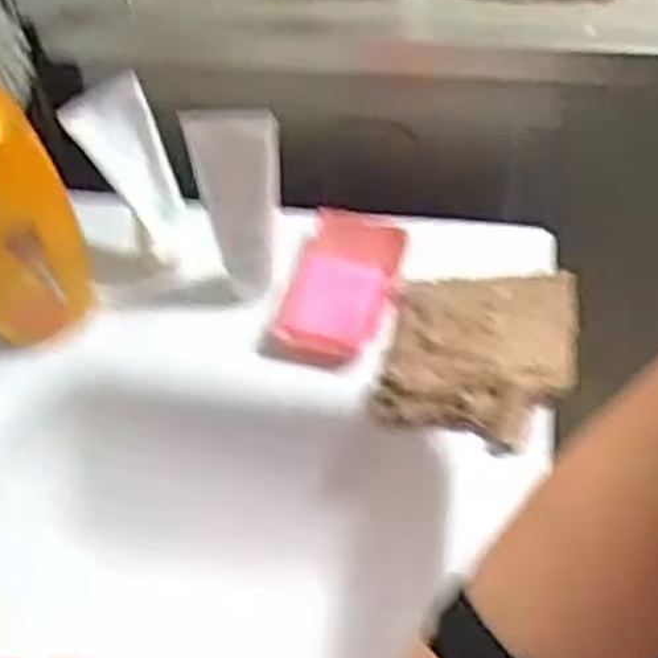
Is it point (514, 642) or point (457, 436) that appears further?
point (457, 436)

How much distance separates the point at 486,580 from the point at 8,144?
0.41 metres

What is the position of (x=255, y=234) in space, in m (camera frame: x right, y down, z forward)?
(-0.050, -0.064, 0.683)

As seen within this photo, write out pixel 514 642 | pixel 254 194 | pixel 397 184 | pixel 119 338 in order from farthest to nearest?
pixel 397 184 > pixel 119 338 > pixel 254 194 > pixel 514 642

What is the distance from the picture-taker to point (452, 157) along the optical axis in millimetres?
852

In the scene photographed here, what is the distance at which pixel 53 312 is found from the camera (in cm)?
70.5

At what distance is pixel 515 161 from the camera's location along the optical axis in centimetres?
85.1

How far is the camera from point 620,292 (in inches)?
37.99

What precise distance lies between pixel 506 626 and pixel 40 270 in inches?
17.04

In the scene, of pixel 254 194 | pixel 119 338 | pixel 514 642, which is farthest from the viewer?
pixel 119 338

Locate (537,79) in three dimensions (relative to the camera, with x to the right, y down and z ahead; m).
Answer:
(0.156, -0.187, 0.760)

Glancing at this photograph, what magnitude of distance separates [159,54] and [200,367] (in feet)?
0.85

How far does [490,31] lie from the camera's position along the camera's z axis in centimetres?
75.9

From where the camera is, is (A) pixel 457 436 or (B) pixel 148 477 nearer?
(A) pixel 457 436

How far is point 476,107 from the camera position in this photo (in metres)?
0.80

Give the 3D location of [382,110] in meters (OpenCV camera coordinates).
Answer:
(0.043, -0.175, 0.805)

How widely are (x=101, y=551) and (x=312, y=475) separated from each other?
0.18 m

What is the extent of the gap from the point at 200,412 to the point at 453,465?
0.595ft

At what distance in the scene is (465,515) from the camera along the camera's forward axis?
711mm

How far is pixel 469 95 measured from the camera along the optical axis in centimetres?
78.4

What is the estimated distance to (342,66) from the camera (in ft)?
2.51

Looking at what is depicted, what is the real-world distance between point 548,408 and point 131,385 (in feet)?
0.95
